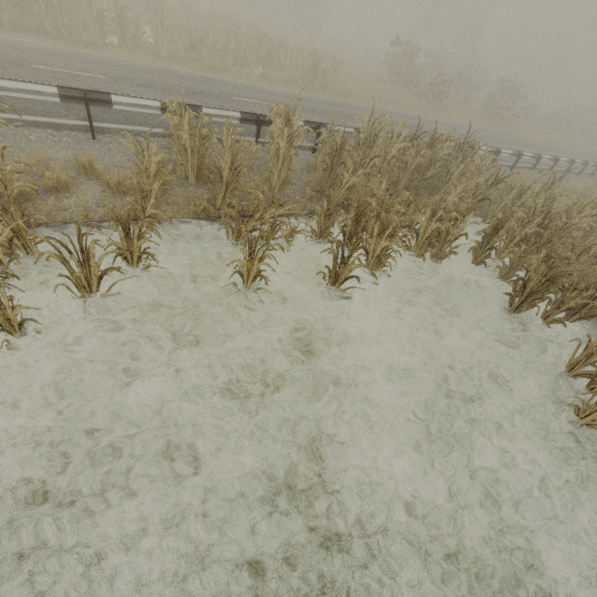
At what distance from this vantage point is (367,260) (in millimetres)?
6332

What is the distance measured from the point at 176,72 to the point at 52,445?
46.6 ft

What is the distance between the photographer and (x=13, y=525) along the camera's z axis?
2.88 metres

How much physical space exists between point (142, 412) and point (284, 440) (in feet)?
6.23

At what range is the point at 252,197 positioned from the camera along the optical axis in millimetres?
6141

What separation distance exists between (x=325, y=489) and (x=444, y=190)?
9.43 metres

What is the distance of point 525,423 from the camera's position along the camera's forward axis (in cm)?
498

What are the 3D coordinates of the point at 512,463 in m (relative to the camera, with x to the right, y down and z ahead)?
(3.19, 2.45, 4.44)

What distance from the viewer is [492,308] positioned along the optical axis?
23.0 feet

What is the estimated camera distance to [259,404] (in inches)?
170

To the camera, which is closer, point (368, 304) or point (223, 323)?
point (223, 323)

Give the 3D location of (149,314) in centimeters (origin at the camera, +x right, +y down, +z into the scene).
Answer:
(-246, 27, 493)

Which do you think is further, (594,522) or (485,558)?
(594,522)

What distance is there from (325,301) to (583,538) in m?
4.89

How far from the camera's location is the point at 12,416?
3.49 metres

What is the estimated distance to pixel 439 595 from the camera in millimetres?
3277

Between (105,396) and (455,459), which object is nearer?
(105,396)

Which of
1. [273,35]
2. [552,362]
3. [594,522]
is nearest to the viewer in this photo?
[594,522]

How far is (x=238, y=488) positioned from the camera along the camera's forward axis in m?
3.54

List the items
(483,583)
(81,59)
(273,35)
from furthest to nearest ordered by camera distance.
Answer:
(273,35), (81,59), (483,583)

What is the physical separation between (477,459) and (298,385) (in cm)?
285

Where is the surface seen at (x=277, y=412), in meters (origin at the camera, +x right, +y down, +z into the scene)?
(-0.30, 1.64, 4.30)

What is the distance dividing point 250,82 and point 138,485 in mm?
17341
